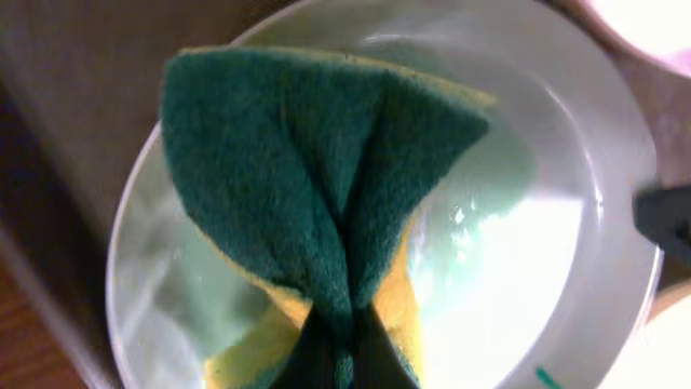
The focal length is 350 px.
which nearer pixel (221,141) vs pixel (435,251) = pixel (221,141)
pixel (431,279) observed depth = 139 millimetres
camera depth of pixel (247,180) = 78 millimetres
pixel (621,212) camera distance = 144 millimetres
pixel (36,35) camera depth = 102 millimetres
